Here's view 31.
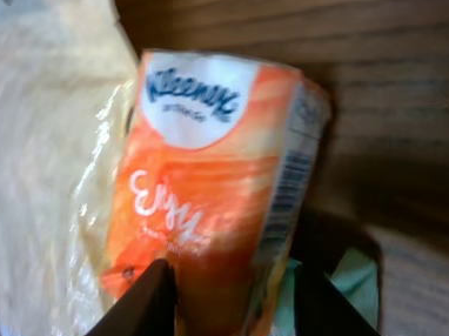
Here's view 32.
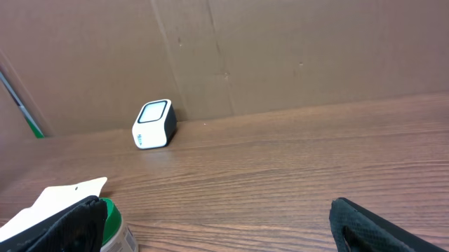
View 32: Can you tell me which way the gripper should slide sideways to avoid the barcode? Right
